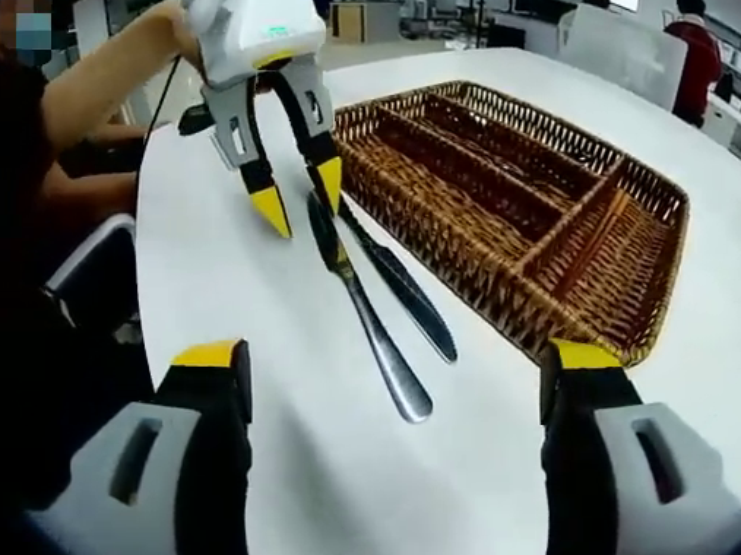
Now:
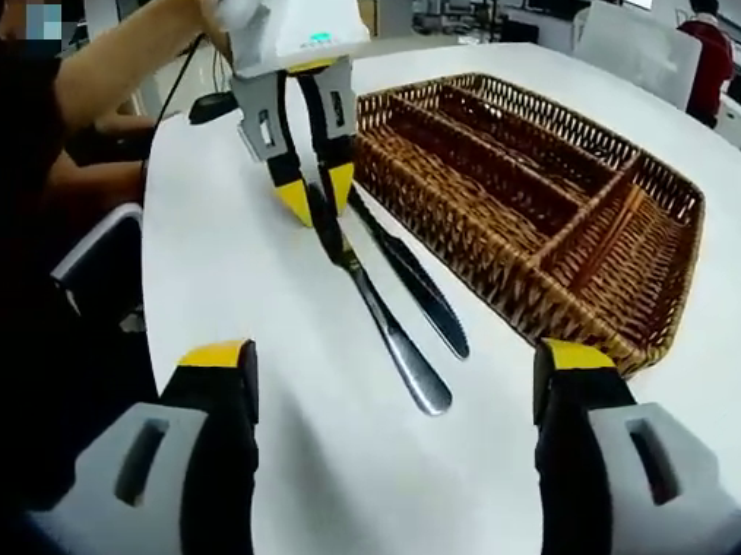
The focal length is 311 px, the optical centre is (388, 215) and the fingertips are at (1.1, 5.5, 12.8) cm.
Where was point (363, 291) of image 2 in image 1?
[354, 298]
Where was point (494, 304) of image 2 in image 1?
[480, 309]
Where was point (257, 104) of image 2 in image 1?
[228, 112]
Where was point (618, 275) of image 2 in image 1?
[603, 278]
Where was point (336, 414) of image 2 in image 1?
[330, 420]
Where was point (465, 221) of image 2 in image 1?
[450, 230]
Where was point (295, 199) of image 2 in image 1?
[270, 206]
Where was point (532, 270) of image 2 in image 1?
[515, 277]
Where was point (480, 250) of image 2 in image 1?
[465, 258]
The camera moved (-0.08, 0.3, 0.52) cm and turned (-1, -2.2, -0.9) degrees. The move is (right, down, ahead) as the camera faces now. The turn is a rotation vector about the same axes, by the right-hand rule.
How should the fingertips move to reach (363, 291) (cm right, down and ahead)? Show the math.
In image 1: (354, 298)
Lens distortion: small
Without the rotation = (354, 298) rotated by (1, 2.2, 0.9) degrees = (365, 291)
Shift in x = 365 - 363 = 2 px, too small to triangulate
Depth: about 20.0 cm
Right of the camera = (x - centre x) * depth / focal length = (363 - 388) * 20.0 / 311 = -1.6 cm
Down from the camera = (y - centre y) * depth / focal length = (291 - 215) * 20.0 / 311 = 4.9 cm
From the fingertips = (right, down, depth) - fingertips = (-1.6, 4.9, 20.0) - (1.1, 5.5, 12.8) = (-2.7, -0.6, 7.2) cm
Between the fingers? no
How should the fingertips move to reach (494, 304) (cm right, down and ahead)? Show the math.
In image 1: (480, 309)
Lens distortion: small
Without the rotation = (480, 309) rotated by (1, 2.2, 0.9) degrees = (491, 306)
Shift in x = 491 - 494 = -3 px, too small to triangulate
Depth: about 18.3 cm
Right of the camera: about 6.8 cm
Down from the camera: about 5.7 cm
From the fingertips = (right, down, depth) - fingertips = (6.8, 5.7, 18.3) - (1.1, 5.5, 12.8) = (5.7, 0.2, 5.5) cm
Between the fingers? no
